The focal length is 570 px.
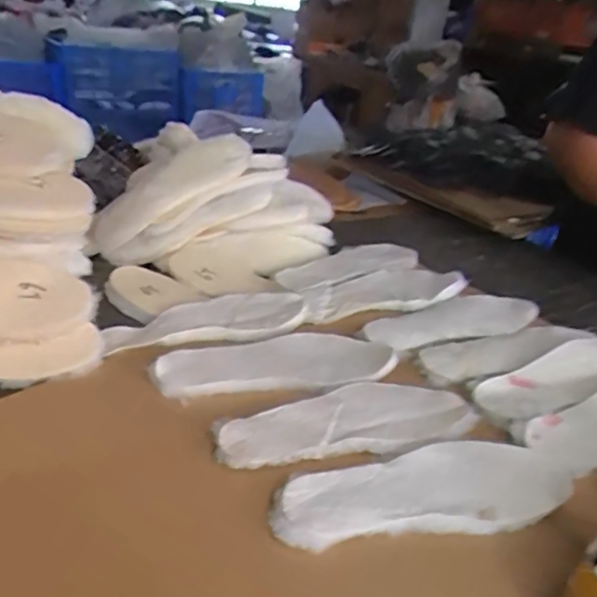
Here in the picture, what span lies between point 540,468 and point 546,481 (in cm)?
1.6

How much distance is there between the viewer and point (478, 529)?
0.508 m

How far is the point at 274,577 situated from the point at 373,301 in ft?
1.381

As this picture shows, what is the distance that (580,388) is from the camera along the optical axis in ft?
2.258

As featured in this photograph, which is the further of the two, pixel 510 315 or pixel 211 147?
pixel 211 147

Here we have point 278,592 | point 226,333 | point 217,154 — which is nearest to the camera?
point 278,592

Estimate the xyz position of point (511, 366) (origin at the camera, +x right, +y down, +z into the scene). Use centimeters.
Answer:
(26.7, 8.5, 71.2)

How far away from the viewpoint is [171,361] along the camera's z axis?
650 millimetres

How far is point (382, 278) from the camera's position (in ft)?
2.977

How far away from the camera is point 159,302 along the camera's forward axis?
30.94 inches

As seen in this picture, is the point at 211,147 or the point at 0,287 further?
the point at 211,147

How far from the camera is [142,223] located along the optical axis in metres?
0.884

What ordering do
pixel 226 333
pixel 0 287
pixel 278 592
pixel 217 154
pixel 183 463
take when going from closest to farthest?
pixel 278 592 → pixel 183 463 → pixel 0 287 → pixel 226 333 → pixel 217 154

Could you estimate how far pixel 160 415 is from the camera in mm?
607

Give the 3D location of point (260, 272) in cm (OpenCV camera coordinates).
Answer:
(-6.1, -4.2, 92.0)

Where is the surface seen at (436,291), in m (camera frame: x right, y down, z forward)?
(0.206, -0.011, 0.852)

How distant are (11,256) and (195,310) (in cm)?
23.0

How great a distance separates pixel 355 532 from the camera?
492mm

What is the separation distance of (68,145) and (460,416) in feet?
1.937

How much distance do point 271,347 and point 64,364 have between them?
23.6 cm

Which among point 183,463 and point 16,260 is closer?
point 183,463

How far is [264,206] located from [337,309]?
0.242m

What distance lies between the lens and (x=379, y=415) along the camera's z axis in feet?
1.995
